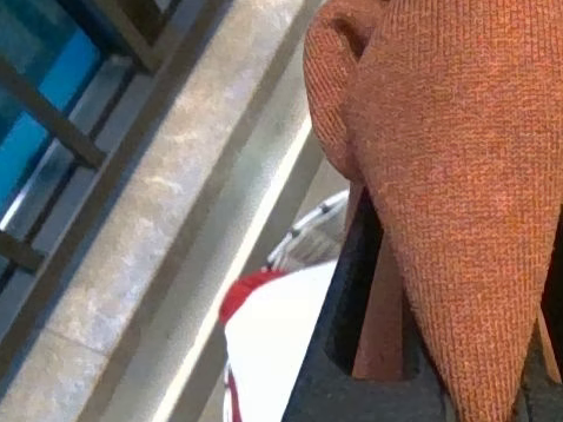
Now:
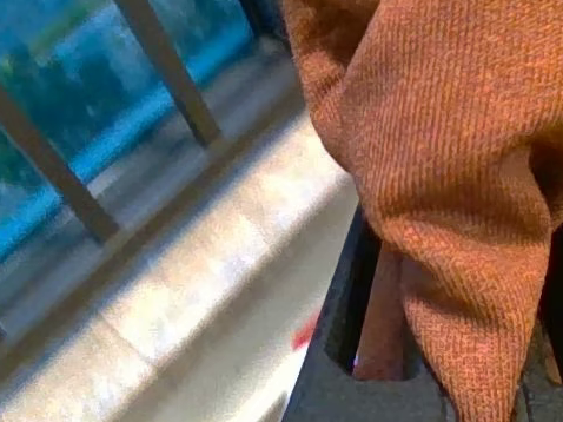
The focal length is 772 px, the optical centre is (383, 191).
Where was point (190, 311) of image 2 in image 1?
[119, 303]
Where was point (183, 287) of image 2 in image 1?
[107, 285]
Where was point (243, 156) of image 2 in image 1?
[127, 167]
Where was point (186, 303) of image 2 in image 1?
[114, 297]
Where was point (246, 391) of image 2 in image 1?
[179, 350]
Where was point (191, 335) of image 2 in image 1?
[127, 323]
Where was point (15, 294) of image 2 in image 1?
out of view
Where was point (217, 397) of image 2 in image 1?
[158, 362]
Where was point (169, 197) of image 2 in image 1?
[75, 218]
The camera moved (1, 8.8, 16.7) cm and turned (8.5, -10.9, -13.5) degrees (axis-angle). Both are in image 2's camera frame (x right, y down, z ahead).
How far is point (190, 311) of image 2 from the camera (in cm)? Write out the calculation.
In image 1: (119, 303)
Lens distortion: small
With the camera's turn undone = (119, 303) rotated by (-8.5, 10.9, 13.5) degrees = (238, 367)
Shift in y = 367 - 311 = 56 px
Pixels from centre = 367 - 191 = 176 px
Depth = (focal length * move down - pixels from centre * move ahead) / shift = (772 * 8.8 - 176 * 16.7) / 56 = (6793.6 - 2939.2) / 56 = 3854.4 / 56 = 68.8 cm
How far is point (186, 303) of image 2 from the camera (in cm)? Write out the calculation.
In image 1: (114, 297)
Lens distortion: small
With the camera's turn undone = (114, 297) rotated by (-8.5, 10.9, 13.5) degrees = (235, 360)
Shift in y = 360 - 303 = 57 px
Pixels from centre = 360 - 191 = 169 px
Depth = (focal length * move down - pixels from centre * move ahead) / shift = (772 * 8.8 - 169 * 16.7) / 57 = (6793.6 - 2822.3) / 57 = 3971.3 / 57 = 69.7 cm
